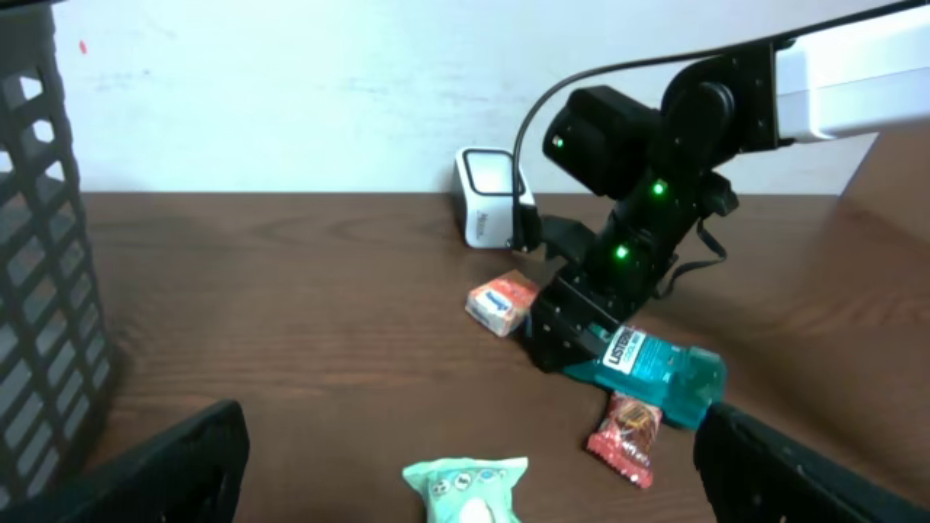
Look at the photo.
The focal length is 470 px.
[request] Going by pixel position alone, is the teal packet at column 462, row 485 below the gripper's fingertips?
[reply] Yes.
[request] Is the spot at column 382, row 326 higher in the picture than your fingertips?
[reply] Yes.
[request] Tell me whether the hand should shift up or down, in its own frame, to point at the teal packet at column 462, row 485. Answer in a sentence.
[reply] In gripper coordinates, pointing straight at the teal packet at column 462, row 485 requires the gripper to move down.
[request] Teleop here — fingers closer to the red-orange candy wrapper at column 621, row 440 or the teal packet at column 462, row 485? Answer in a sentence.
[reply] Among the red-orange candy wrapper at column 621, row 440 and the teal packet at column 462, row 485, the end effector's fingertips are closer to the teal packet.
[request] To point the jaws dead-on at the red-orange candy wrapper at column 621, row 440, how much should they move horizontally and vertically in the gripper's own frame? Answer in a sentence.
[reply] The in-plane displacement from the gripper axis to the red-orange candy wrapper at column 621, row 440 amounts to 118 mm to the right and 211 mm down.
